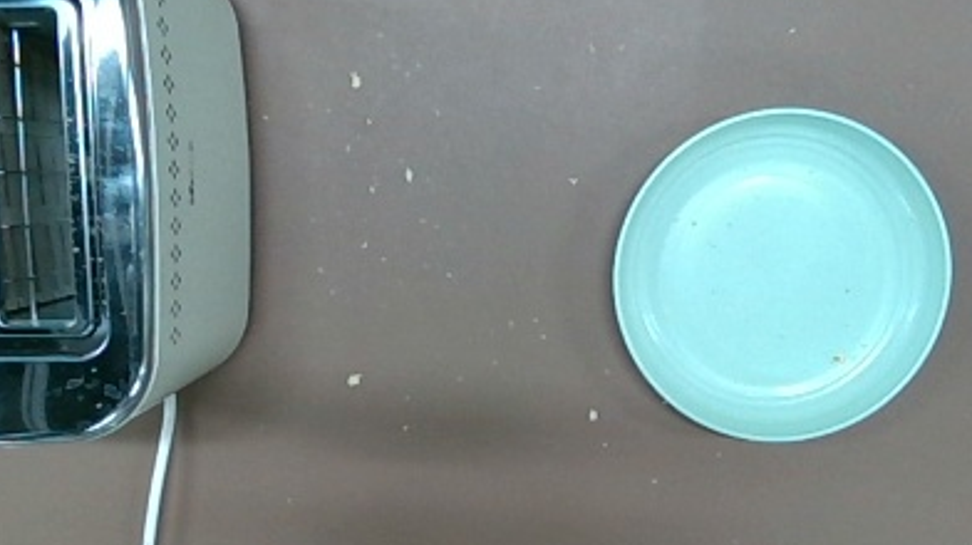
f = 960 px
[request] Any idea how wide the blue plate at (782, 258) is? [mm] A rough figure will do. Don't use digits.
[reply] One hundred ninety-nine millimetres.
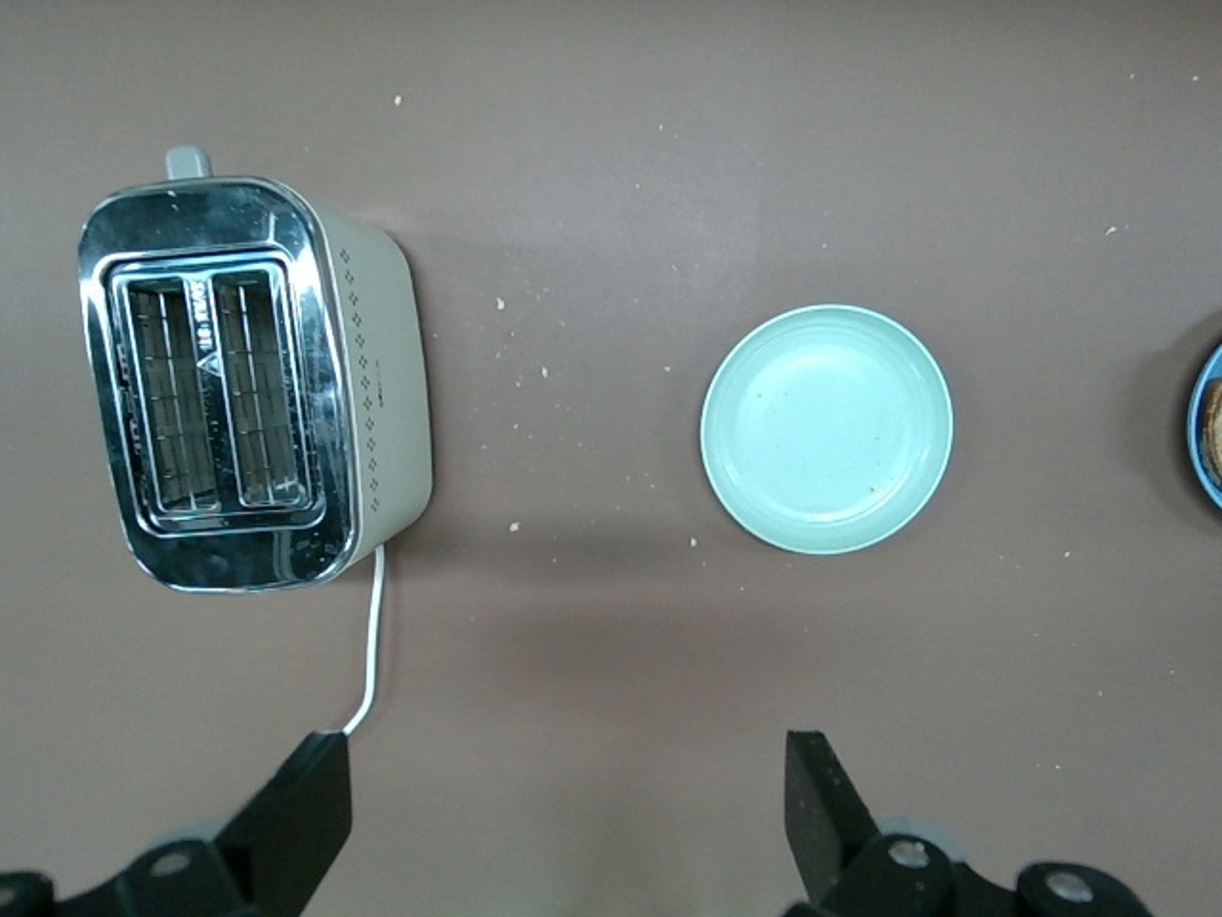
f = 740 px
[request] Any idea how wide the toaster at (252, 323) is? [mm] A rough figure will do. Don't use digits.
[reply] Two hundred fourteen millimetres.
